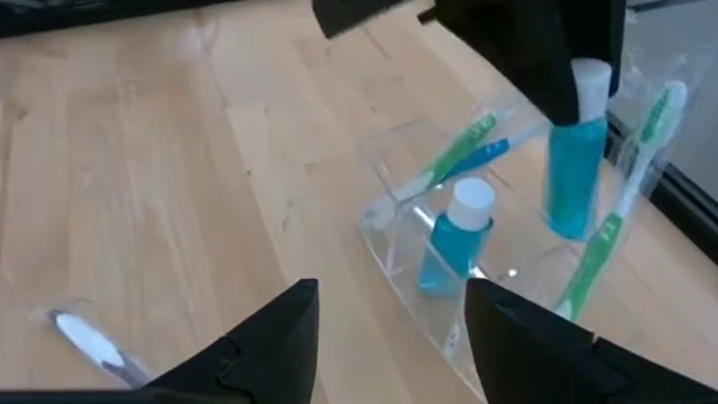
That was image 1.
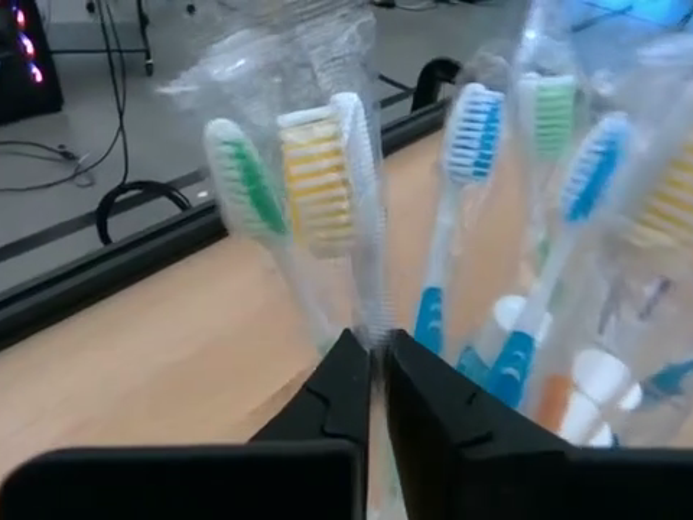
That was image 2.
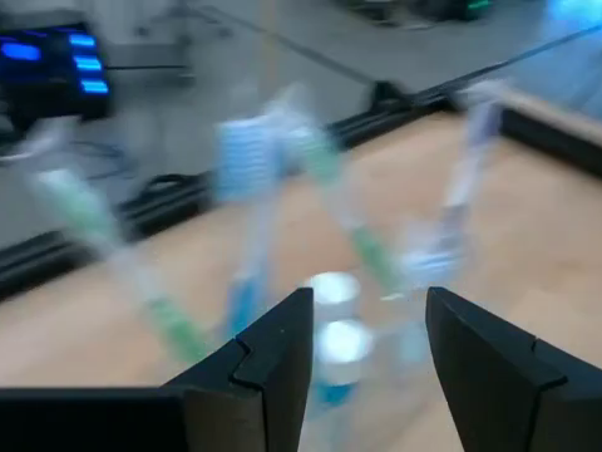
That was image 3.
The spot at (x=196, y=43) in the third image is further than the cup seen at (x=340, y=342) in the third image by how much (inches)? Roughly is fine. 115 in
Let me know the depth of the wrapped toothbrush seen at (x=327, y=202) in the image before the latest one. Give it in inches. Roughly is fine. 4 in
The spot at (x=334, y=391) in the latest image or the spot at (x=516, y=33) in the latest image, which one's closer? The spot at (x=334, y=391) in the latest image
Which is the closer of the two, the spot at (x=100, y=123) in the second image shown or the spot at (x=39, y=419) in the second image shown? The spot at (x=39, y=419) in the second image shown
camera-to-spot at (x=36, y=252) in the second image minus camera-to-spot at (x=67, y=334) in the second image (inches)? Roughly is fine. 42 in
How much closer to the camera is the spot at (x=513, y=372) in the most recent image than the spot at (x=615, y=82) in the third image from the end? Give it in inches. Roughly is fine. 6 in
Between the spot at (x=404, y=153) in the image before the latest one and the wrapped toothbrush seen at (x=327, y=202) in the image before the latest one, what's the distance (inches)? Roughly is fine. 12 in
